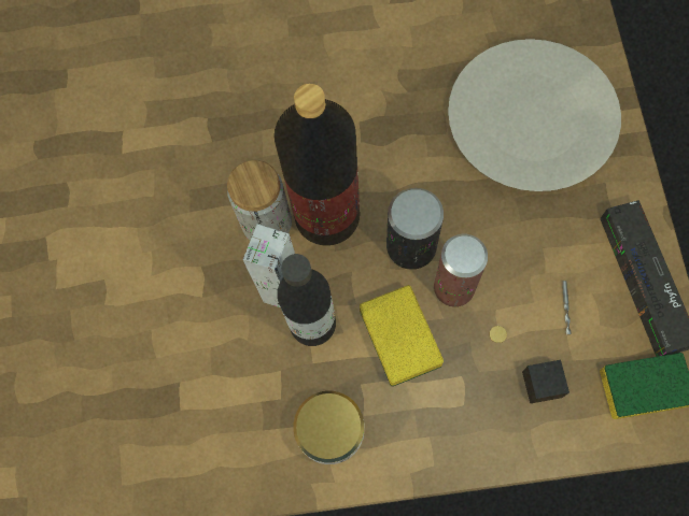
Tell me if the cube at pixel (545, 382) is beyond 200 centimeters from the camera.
Nope.
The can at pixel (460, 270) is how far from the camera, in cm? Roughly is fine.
91
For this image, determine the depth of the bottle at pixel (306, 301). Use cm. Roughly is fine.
87
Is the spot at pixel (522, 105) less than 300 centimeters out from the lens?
Yep.
